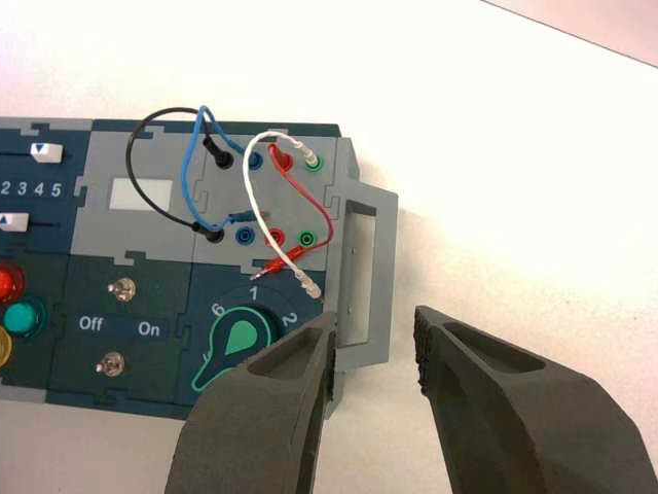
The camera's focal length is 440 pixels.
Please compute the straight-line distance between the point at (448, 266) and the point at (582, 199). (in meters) Straight line: 0.128 m.
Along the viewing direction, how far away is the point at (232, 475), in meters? The camera is 0.069 m from the point at (232, 475).
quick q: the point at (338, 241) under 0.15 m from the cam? No
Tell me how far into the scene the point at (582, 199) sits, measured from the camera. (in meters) Looks like 0.363 m.
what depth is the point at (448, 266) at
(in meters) The depth is 0.374 m.
